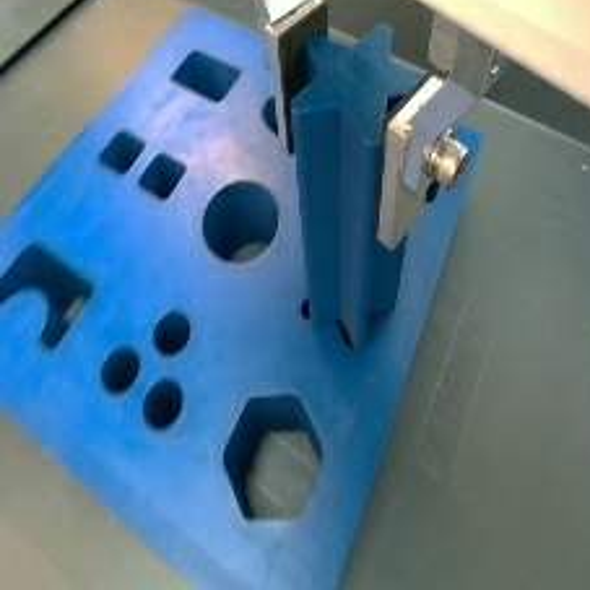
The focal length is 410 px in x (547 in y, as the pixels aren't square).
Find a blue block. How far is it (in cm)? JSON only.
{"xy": [149, 349], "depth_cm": 19.7}
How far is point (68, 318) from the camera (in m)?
0.260
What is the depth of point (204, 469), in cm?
17.5
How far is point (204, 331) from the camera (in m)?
0.201
